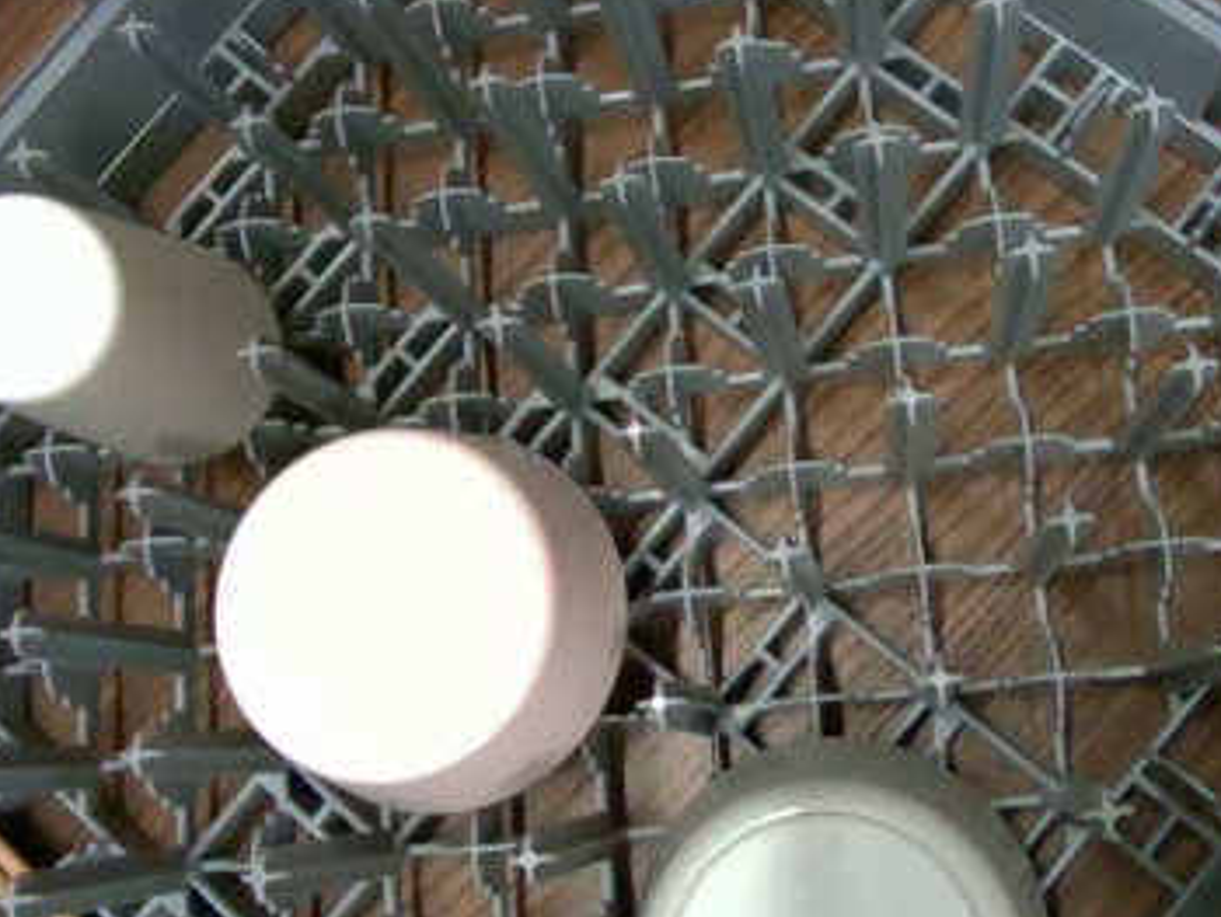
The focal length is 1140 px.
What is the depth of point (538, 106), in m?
0.371
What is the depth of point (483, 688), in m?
0.302
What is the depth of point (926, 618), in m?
0.370
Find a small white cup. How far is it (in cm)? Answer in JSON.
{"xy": [88, 319], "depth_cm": 30.3}
